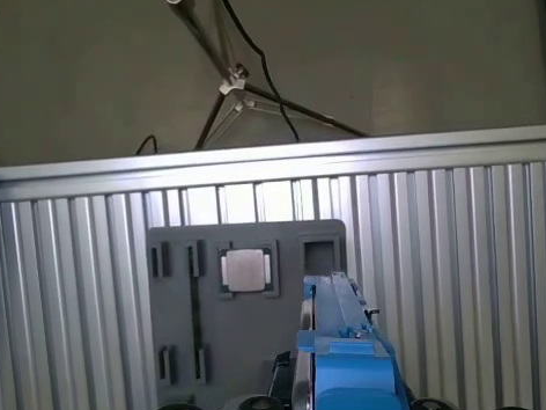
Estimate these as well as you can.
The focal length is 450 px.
The blue bracket located at column 354, row 398 or the square processor chip located at column 244, row 269, farther from camera?
square processor chip

The spot at column 196, row 107 or the grey fixture tray located at column 178, row 299, farther from camera?
spot at column 196, row 107

The spot at column 68, row 19 or the spot at column 245, row 338, farther from camera?
spot at column 68, row 19

The spot at column 332, row 251 or the spot at column 361, row 12, farther from camera?
spot at column 361, row 12

How far is it from the blue bracket located at column 354, row 398 over to the spot at column 140, row 235? In cm, please.
41.9

